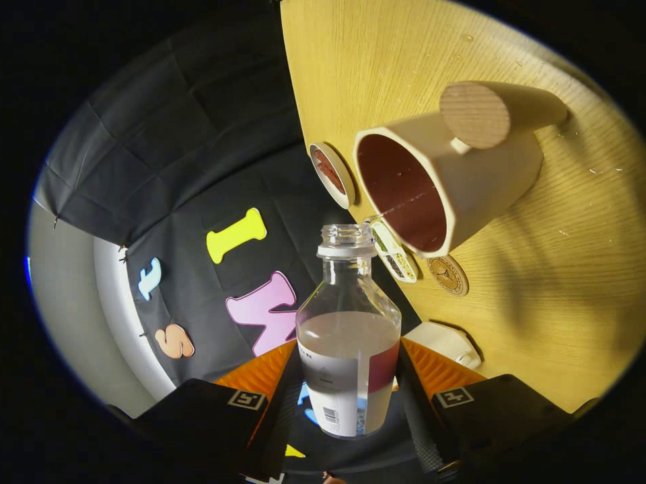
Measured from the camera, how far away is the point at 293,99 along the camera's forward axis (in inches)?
30.64

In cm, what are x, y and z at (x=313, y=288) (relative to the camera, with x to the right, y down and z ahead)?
(-3.4, 18.7, 75.8)

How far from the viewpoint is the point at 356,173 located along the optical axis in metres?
0.455

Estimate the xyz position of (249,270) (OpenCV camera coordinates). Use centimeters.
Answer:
(-29.0, 12.5, 83.0)

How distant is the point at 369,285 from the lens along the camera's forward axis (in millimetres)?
112

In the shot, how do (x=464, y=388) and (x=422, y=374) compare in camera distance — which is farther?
(x=422, y=374)

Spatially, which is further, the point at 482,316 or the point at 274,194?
the point at 274,194

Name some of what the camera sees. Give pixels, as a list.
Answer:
- wooden tabletop (562,282)

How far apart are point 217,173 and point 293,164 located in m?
0.405

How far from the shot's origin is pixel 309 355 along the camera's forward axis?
0.103m

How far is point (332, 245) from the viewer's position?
111mm

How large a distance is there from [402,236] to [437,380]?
0.351ft

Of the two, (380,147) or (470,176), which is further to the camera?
(380,147)

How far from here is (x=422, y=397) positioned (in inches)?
2.46

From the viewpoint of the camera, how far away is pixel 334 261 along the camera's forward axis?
0.111 m

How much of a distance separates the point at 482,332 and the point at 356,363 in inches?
13.87

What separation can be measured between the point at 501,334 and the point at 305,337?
32.8 centimetres

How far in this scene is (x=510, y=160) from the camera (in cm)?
6.9
